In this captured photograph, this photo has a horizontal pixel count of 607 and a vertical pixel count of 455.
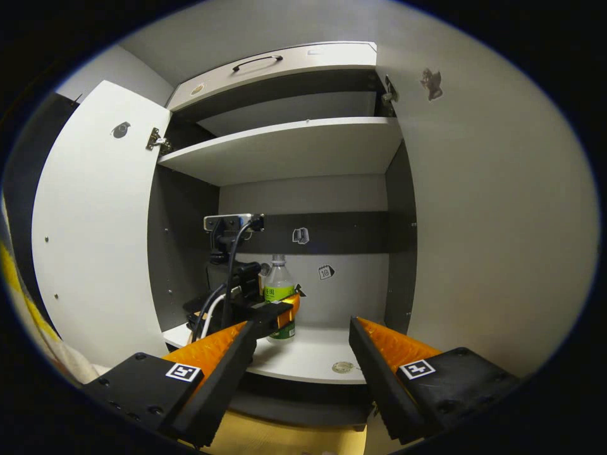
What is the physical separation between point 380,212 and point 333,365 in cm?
39.0

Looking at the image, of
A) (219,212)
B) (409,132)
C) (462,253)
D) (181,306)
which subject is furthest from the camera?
(219,212)

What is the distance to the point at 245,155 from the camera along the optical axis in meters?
0.360

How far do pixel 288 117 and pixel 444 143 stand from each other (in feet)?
1.469

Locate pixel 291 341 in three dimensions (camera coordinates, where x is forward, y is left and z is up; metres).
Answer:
(0.377, 0.024, -0.284)

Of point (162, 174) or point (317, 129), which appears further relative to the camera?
point (162, 174)

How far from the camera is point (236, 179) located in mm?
503

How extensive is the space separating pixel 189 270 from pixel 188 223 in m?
0.134

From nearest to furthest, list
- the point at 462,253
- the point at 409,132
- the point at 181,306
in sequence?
the point at 462,253, the point at 409,132, the point at 181,306

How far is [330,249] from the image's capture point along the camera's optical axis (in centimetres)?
48.4

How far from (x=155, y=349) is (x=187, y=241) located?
0.316m

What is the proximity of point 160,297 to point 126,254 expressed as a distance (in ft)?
0.468

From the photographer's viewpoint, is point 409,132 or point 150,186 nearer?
point 409,132

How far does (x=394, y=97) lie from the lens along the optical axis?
0.212m

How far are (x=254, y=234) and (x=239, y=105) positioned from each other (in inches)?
14.93

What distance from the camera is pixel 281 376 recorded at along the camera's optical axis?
10.07 inches

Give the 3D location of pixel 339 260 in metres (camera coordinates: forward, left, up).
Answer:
(0.478, -0.089, -0.091)

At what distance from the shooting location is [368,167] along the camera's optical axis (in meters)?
0.429

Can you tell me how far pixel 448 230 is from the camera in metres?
0.146

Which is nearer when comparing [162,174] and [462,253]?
[462,253]

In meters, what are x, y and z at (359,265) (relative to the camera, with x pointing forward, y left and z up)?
(0.467, -0.136, -0.103)

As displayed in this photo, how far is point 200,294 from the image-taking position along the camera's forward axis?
1.541 ft

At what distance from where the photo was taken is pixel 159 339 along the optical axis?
0.960 feet
